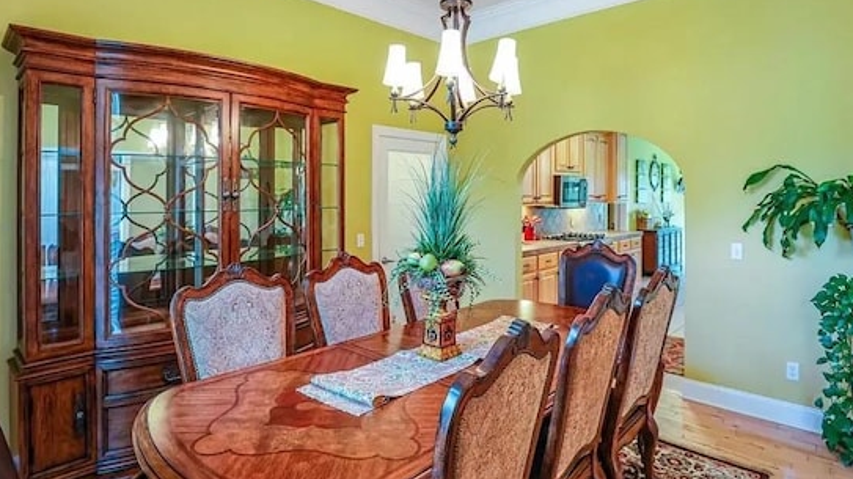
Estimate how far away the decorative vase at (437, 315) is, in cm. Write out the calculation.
Opposite edges: (435, 291), (439, 361)
Real size ≈ 28.5 cm
Size in the image = √((439 − 435)² + (361 − 291)²) = 70 px
Focal length ≈ 530 px
Depth = focal length × real size / size in the image = 530 × 28.5 / 70 = 215.8 cm
